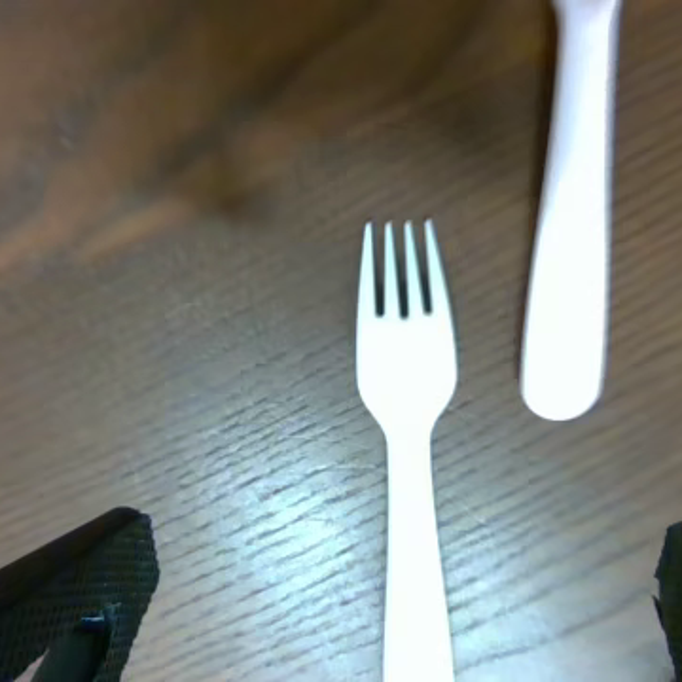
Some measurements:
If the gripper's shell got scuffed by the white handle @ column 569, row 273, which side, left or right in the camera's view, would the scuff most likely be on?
right
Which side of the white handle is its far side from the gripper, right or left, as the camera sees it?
right
